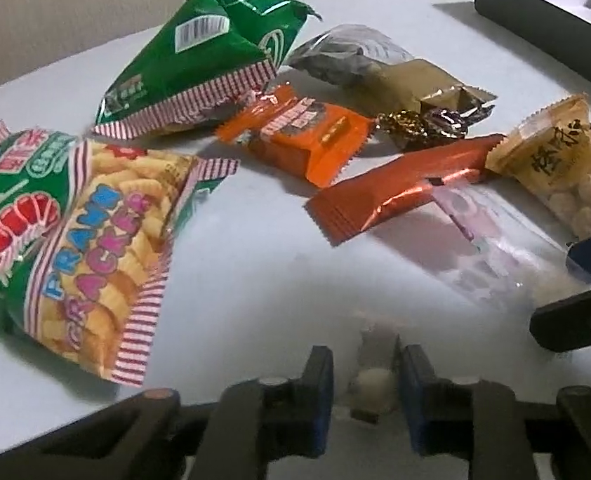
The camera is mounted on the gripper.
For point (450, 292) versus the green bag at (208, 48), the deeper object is the green bag at (208, 48).
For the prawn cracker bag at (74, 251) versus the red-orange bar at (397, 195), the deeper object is the red-orange bar.
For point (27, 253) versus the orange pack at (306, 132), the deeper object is the orange pack at (306, 132).
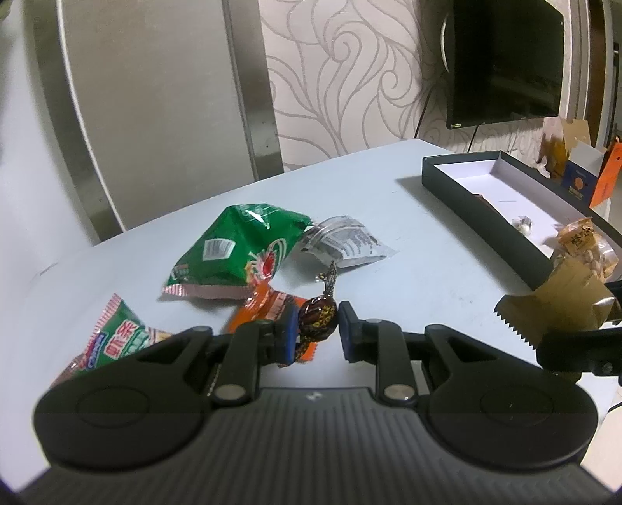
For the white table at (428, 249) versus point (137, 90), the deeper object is point (137, 90).
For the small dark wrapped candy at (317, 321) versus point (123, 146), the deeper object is point (123, 146).
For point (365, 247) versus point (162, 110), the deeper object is point (162, 110).
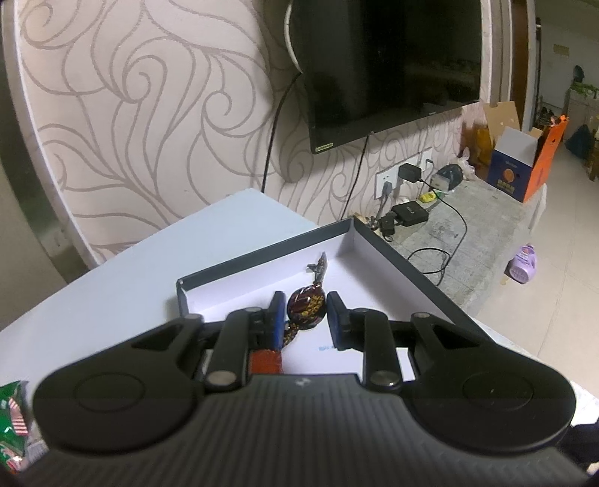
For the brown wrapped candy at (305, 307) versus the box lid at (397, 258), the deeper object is the box lid.
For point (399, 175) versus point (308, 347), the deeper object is point (399, 175).
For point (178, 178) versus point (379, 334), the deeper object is point (178, 178).
